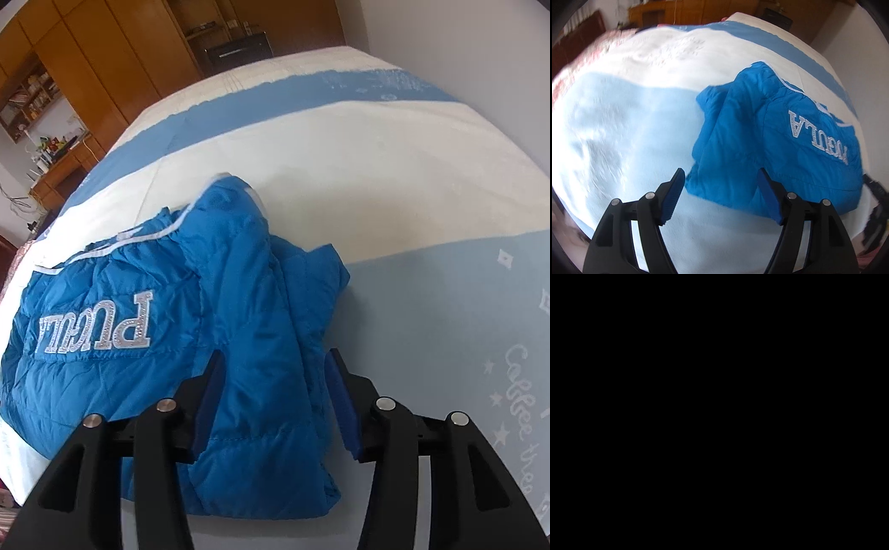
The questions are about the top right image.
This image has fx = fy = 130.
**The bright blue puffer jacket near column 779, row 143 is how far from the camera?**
0.168 m

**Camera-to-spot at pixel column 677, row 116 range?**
0.200 m

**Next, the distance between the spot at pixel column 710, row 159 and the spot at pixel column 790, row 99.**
0.184 m

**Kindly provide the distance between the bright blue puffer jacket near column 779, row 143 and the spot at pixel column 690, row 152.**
0.126 m

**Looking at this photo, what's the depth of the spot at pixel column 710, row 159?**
0.136 m

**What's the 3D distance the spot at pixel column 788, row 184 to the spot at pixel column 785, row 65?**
0.407 m

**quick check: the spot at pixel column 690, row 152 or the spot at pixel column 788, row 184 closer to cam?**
the spot at pixel column 788, row 184

